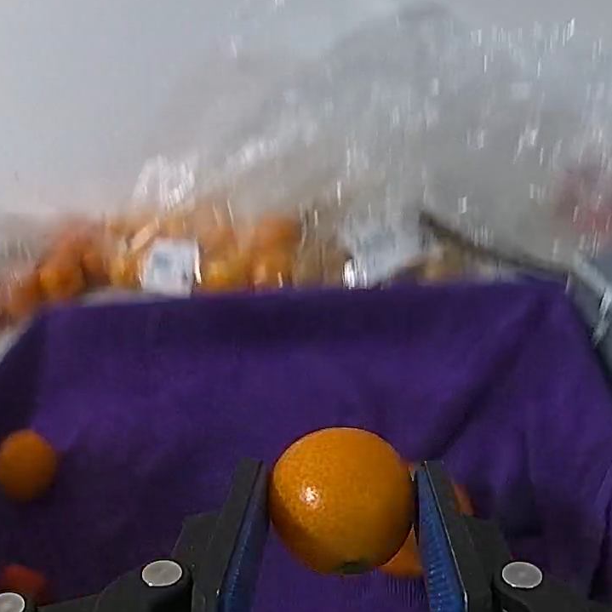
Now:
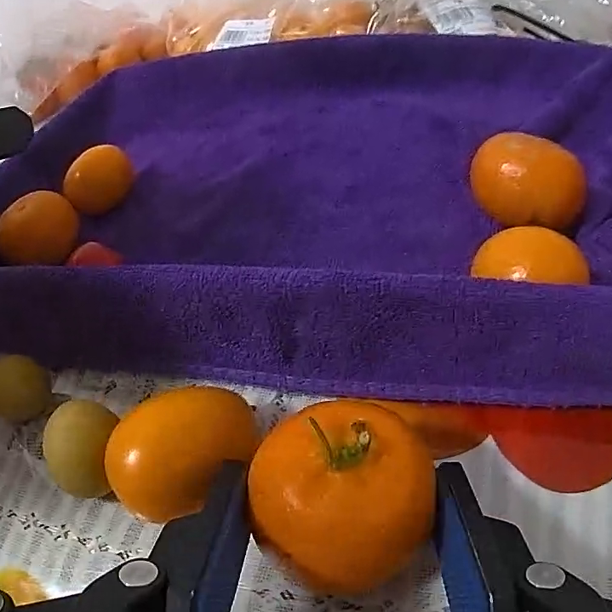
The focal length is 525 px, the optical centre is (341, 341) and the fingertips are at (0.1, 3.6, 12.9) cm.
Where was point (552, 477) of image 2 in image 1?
out of view
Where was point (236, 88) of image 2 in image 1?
[157, 345]
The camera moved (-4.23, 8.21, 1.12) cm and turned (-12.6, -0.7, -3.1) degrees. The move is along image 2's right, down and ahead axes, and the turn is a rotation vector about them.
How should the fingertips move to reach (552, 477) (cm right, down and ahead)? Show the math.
Match in image 1: out of view, so can't triangulate
Estimated depth: about 12.7 cm
Right of the camera: about 5.6 cm
Down from the camera: about 3.6 cm
From the fingertips = (right, down, depth) - fingertips = (5.6, 3.6, 12.7) - (0.1, 3.6, 12.9) = (5.5, 0.0, -0.2) cm
Between the fingers? no
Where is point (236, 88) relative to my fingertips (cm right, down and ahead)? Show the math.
Match in image 1: (157, 345)
Lens distortion: too large to triangulate
Estimated depth: about 28.6 cm
Right of the camera: about -6.4 cm
Down from the camera: about -15.3 cm
From the fingertips = (right, down, depth) - fingertips = (-6.4, -15.3, 28.6) - (0.1, 3.6, 12.9) = (-6.5, -18.9, 15.7) cm
Between the fingers? no
